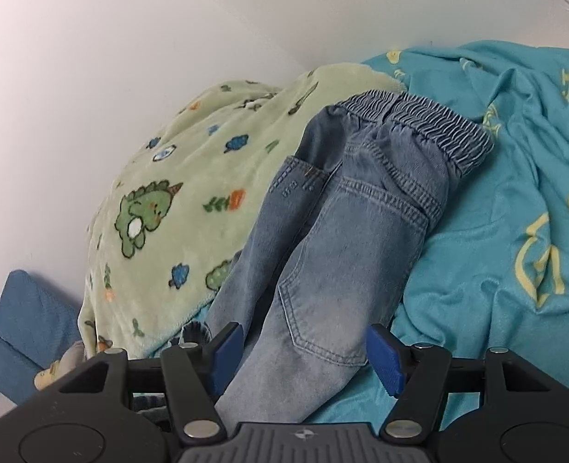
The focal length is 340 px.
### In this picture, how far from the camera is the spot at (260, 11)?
36.8 in

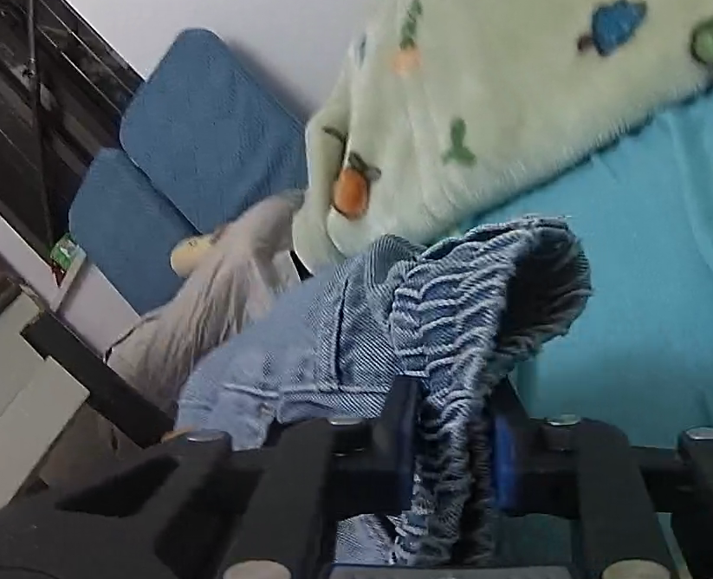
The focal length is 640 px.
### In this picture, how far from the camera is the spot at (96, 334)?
74.2 in

